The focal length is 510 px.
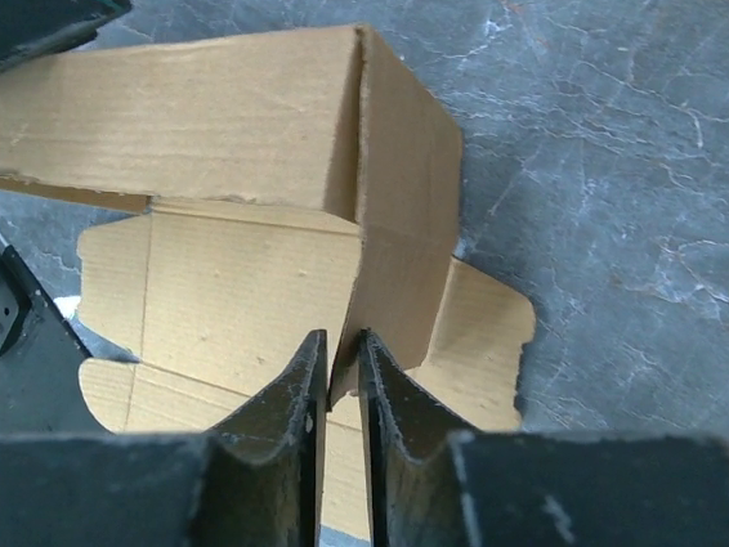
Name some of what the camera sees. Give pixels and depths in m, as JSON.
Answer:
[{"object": "paper box", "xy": [237, 128], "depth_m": 0.134}]

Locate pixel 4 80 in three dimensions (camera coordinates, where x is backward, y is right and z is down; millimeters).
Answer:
(-183, -134, -72)

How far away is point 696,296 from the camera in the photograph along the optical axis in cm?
17.8

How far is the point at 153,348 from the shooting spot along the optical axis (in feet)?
0.94

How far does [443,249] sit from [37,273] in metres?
0.29

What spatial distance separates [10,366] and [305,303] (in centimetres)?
25.5

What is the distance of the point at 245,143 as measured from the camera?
132mm

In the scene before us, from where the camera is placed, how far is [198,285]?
10.67 inches

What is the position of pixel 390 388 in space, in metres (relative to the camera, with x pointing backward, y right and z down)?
(-0.100, 0.005, 0.023)

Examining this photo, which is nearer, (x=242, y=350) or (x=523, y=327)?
(x=523, y=327)

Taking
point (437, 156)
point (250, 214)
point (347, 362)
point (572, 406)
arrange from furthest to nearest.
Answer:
point (250, 214) → point (572, 406) → point (437, 156) → point (347, 362)

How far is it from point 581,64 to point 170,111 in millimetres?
150

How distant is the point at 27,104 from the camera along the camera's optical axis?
0.582 feet

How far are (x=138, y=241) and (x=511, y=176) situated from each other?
0.21 meters

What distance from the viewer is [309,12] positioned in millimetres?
243

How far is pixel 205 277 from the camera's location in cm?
26.9

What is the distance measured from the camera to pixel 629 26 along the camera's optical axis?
7.31 inches

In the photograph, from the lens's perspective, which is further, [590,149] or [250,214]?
[250,214]
